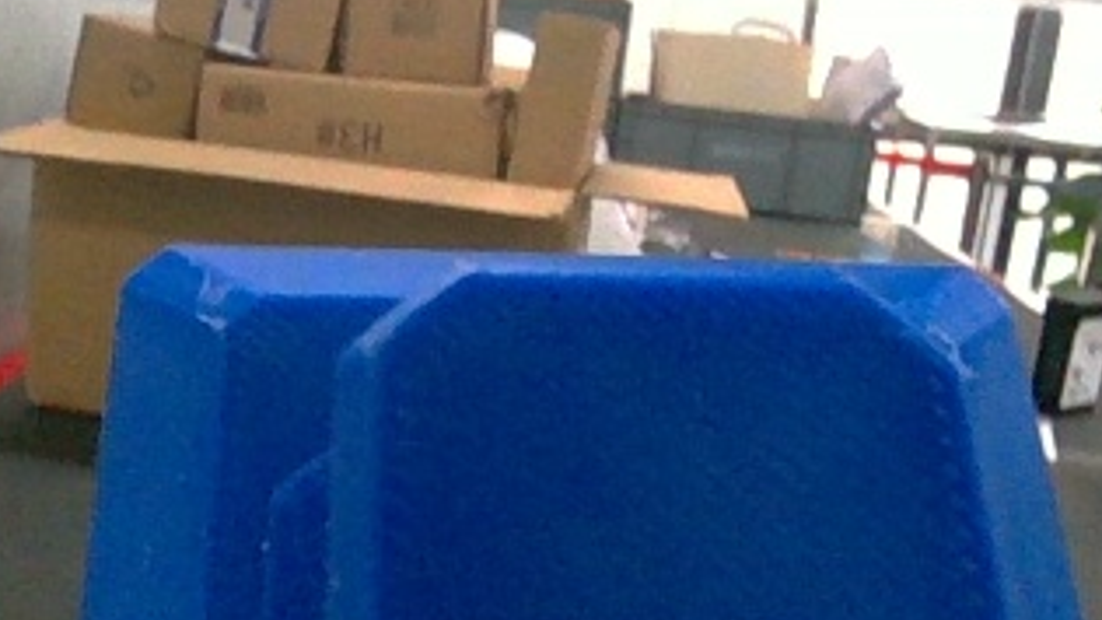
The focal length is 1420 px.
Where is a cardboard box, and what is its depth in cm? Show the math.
Position in the image: (421, 127)
Opposite edges: (202, 106), (501, 134)
Span in pixels = √((501 - 202)² + (134 - 106)²) = 300 px
Real span ≈ 26.0 cm
Distance from the camera = focal length × real span / span in pixels = 1420 × 26.0 / 300 = 123.1 cm
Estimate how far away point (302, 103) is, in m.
1.198
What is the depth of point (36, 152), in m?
1.092
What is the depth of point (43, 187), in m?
1.225
